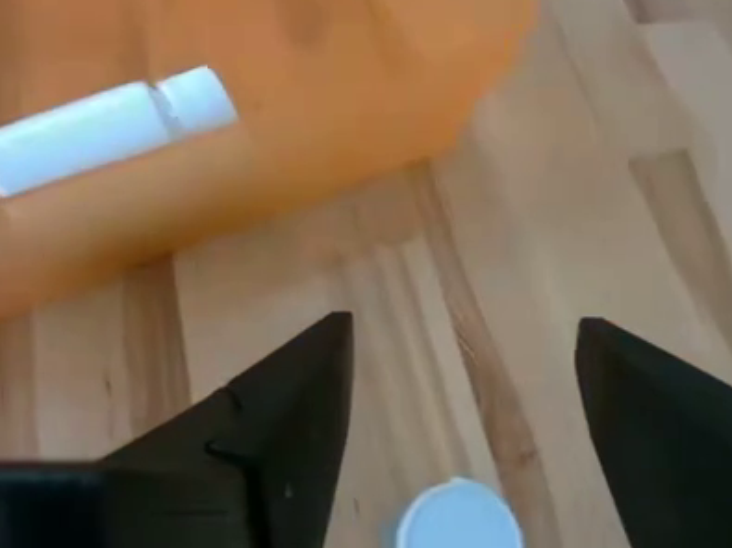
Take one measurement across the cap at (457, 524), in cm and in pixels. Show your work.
Physical span ≈ 2.5 cm
Edges: (401, 524), (517, 524)
Apparent span = 517 - 401 = 116 px
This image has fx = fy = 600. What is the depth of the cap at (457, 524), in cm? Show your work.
Distance = focal length * physical span / apparent span = 600 * 2.5 / 116 = 12.9 cm
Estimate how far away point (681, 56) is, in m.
0.29
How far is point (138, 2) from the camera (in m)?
0.25
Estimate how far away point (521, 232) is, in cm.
23.4
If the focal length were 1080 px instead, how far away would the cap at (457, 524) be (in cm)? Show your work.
Distance = focal length * physical span / apparent span = 1080 * 2.5 / 116 = 23.3 cm
